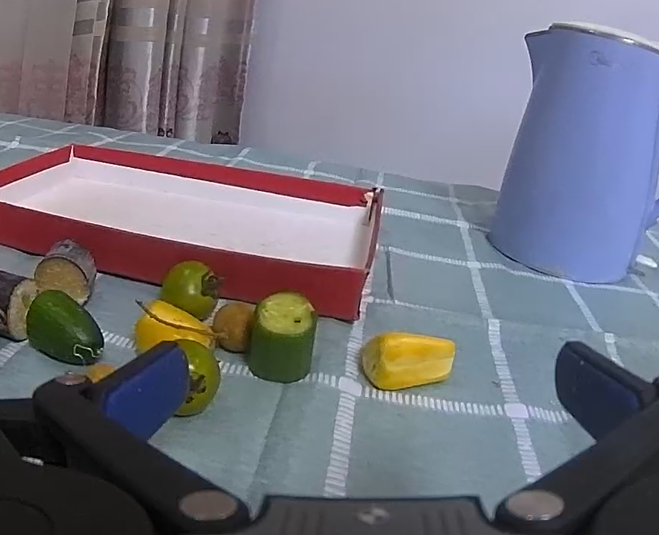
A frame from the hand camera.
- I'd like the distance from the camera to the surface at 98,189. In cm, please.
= 50.0
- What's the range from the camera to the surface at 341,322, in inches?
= 13.7
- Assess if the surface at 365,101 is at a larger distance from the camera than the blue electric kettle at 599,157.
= yes
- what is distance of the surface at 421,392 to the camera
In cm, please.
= 29.3
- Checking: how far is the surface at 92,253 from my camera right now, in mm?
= 348
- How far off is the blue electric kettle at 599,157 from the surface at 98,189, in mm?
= 465
